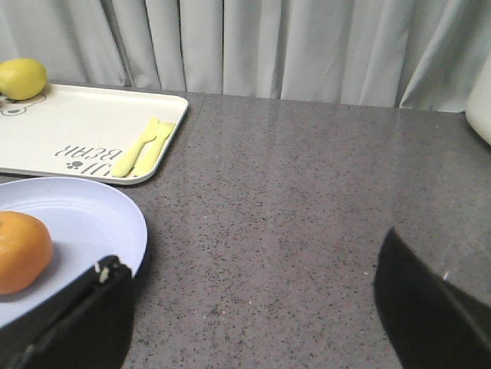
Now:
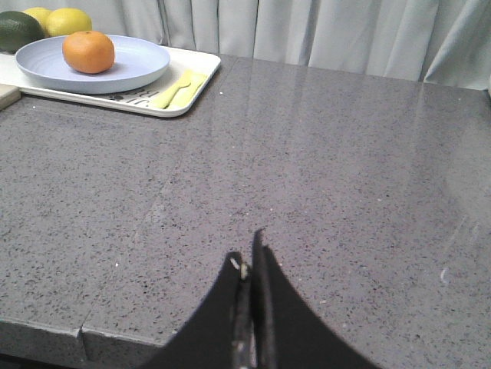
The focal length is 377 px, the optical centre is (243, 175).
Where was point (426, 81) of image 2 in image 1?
[401, 106]
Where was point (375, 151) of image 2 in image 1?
[357, 204]
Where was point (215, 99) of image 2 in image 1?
[183, 153]
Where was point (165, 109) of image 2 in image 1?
[128, 176]
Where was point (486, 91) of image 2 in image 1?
[464, 113]
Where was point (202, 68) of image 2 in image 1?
[168, 114]
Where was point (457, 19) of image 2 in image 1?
[429, 44]
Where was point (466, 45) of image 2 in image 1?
[440, 68]
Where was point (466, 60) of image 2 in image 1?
[440, 82]
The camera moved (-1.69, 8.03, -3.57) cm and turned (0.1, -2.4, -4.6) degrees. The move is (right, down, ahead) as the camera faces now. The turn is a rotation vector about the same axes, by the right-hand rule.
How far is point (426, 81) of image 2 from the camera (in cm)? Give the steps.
Match in image 1: (401, 106)
Lens distortion: small
Corrected for the turn = (401, 106) rotated by (-0.1, 2.4, 4.6) degrees = (425, 119)
Parallax in y = 119 − 81 = 38 px
Pixels from centre = 119 − 175 = -56 px
Depth = (focal length × move down − pixels from centre × move ahead) ÷ parallax = (377 × 8.03 − (-56) × (-3.57)) ÷ 38 = (3027.31 − 199.92) ÷ 38 = 2827.39 ÷ 38 = 74.4 cm
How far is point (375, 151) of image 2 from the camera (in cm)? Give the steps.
Match in image 1: (357, 204)
Lens distortion: small
Corrected for the turn = (357, 204) rotated by (-0.1, 2.4, 4.6) degrees = (372, 215)
Parallax in y = 215 − 151 = 64 px
Pixels from centre = 215 − 175 = 40 px
Depth = (focal length × move down − pixels from centre × move ahead) ÷ parallax = (377 × 8.03 − 40 × (-3.57)) ÷ 64 = (3027.31 − (-142.8)) ÷ 64 = 3170.11 ÷ 64 = 49.5 cm
